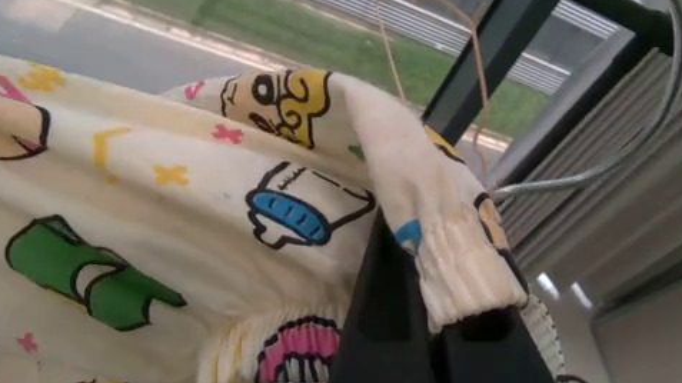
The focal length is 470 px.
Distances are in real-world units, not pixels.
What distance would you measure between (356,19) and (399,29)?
0.410 feet

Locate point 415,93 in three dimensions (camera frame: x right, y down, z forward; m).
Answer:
(0.243, -0.317, 1.504)

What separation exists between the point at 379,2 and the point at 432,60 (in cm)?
24.7

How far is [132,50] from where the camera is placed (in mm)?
1475

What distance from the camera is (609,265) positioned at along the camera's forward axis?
1.737 meters

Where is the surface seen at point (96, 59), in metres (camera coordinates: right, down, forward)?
(-0.752, -0.408, 1.503)

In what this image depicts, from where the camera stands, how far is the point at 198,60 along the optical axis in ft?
4.871

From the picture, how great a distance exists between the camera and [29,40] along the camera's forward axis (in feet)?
4.826

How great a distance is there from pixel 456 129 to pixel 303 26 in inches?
21.42

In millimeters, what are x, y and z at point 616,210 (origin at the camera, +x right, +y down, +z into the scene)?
(893, 61, 1436)

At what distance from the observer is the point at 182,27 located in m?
1.405

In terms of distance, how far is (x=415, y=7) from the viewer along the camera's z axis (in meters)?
1.255

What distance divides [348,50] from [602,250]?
1189 mm

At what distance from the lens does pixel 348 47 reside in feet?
4.614

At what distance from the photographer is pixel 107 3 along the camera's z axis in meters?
1.366

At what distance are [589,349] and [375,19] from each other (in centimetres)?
144.1

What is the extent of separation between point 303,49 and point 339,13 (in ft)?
0.535

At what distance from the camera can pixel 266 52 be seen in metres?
1.443
